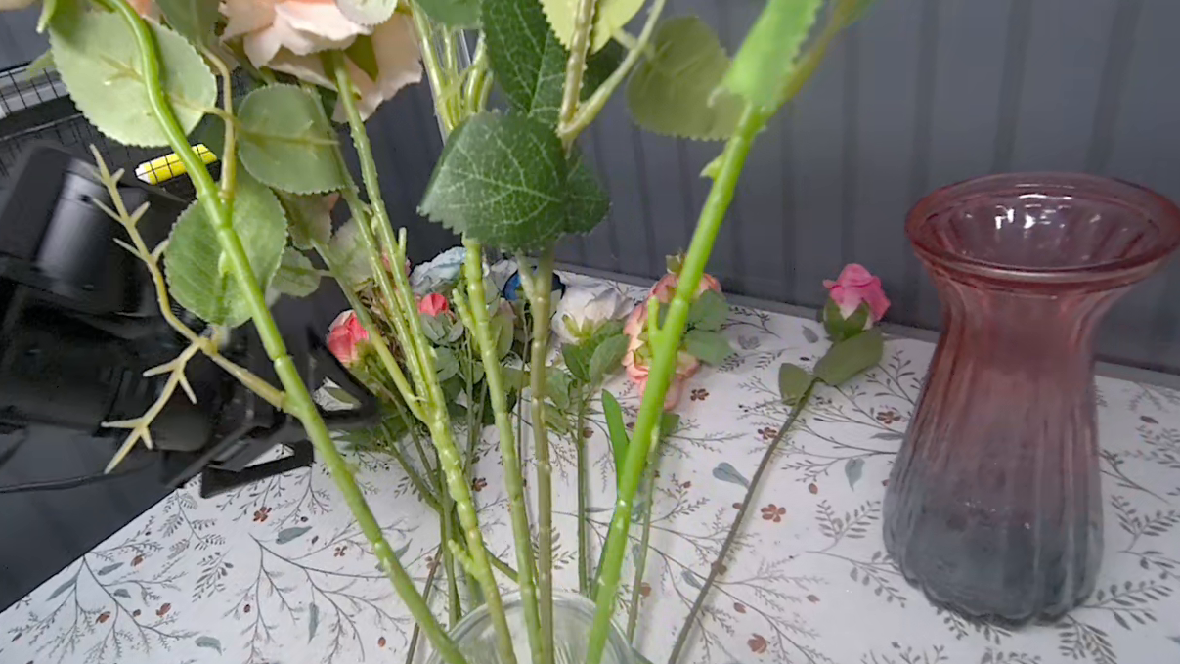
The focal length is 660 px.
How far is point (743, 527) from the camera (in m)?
0.46
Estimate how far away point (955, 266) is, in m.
0.29
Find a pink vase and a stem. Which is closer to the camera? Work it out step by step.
Pink vase: pixel (1088, 226), depth: about 31.1 cm
Stem: pixel (664, 352), depth: about 16.2 cm
Depths: 16.2 < 31.1
Answer: stem
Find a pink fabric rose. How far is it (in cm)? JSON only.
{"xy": [853, 290], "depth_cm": 58.7}
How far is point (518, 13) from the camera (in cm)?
16.6
